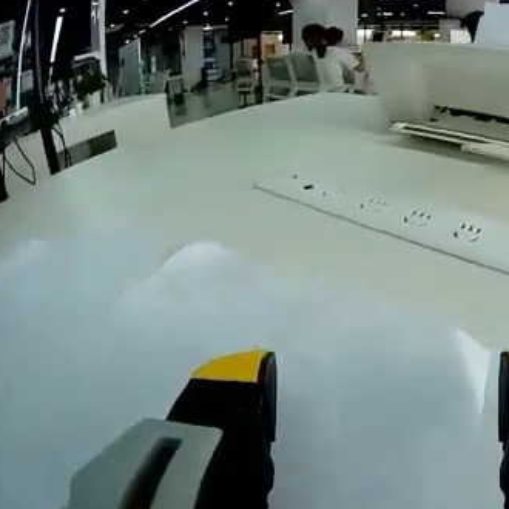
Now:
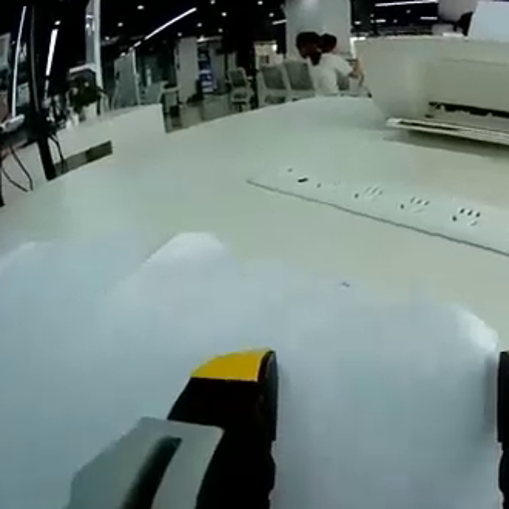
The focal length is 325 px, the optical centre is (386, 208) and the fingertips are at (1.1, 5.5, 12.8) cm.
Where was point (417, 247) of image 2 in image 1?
[417, 262]
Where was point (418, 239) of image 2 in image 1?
[419, 254]
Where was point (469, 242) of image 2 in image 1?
[469, 260]
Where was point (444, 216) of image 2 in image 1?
[446, 232]
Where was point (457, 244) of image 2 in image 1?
[457, 261]
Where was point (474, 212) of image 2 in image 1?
[474, 227]
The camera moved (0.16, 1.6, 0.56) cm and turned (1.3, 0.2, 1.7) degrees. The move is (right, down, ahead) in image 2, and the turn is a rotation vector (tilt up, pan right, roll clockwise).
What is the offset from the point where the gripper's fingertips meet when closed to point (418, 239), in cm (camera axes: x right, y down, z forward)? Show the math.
In image 1: (419, 254)
Lens distortion: small
Without the rotation = (419, 254) rotated by (-1.3, -0.2, -1.7) degrees = (419, 261)
Disparity in y = 261 - 239 = 22 px
Pixels from centre = 261 - 208 = 53 px
Depth = (focal length * move down - pixels from centre * move ahead) / disparity = (325 * 1.6 - 53 * 0.56) / 22 = (520 - 29.68) / 22 = 490.32 / 22 = 22.3 cm
Right of the camera = (x - centre x) * depth / focal length = (418 - 386) * 22.3 / 325 = 2.2 cm
Down from the camera = (y - centre y) * depth / focal length = (239 - 208) * 22.3 / 325 = 2.1 cm
Offset = (right, down, depth) - fingertips = (2.2, 2.1, 22.3) - (1.1, 5.5, 12.8) = (1.1, -3.4, 9.5) cm
If I closed now, would that point be between the fingertips? no
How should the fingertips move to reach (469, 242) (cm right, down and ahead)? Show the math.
In image 1: (469, 260)
Lens distortion: small
Without the rotation = (469, 260) rotated by (-1.3, -0.2, -1.7) degrees = (470, 265)
Disparity in y = 265 - 242 = 23 px
Pixels from centre = 265 - 208 = 57 px
Depth = (focal length * move down - pixels from centre * move ahead) / disparity = (325 * 1.6 - 57 * 0.56) / 23 = (520 - 31.92) / 23 = 488.08 / 23 = 21.2 cm
Right of the camera = (x - centre x) * depth / focal length = (469 - 386) * 21.2 / 325 = 5.4 cm
Down from the camera = (y - centre y) * depth / focal length = (242 - 208) * 21.2 / 325 = 2.2 cm
Offset = (right, down, depth) - fingertips = (5.4, 2.2, 21.2) - (1.1, 5.5, 12.8) = (4.3, -3.3, 8.4) cm
If I closed now, would that point be between the fingertips? no
